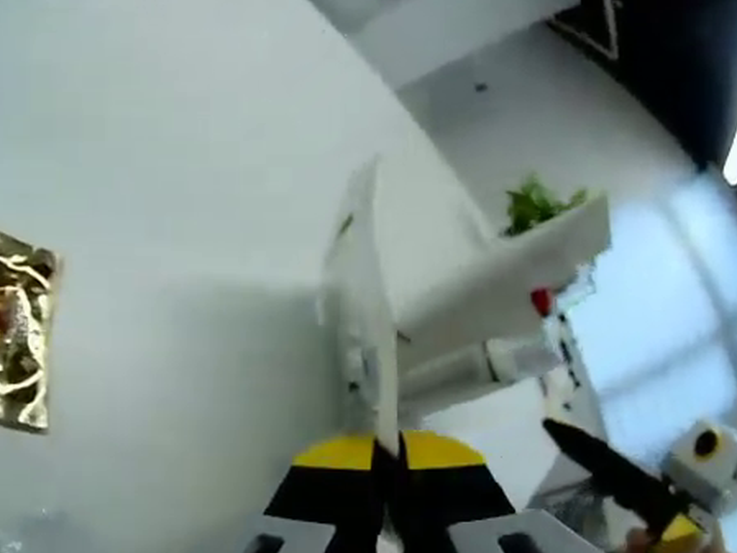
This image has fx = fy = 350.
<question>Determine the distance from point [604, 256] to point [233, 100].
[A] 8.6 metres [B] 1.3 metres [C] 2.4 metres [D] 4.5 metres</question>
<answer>C</answer>
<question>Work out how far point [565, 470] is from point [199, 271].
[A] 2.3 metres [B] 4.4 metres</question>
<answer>A</answer>
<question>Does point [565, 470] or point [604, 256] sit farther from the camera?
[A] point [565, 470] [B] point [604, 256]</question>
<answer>B</answer>
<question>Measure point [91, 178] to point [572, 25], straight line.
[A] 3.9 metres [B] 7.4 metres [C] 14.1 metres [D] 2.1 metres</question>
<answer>A</answer>
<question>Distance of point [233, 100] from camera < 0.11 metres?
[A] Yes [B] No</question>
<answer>B</answer>
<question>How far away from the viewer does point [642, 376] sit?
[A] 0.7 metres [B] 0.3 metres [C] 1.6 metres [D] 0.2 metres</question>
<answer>C</answer>
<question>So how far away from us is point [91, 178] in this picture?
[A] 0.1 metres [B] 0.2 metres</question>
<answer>A</answer>
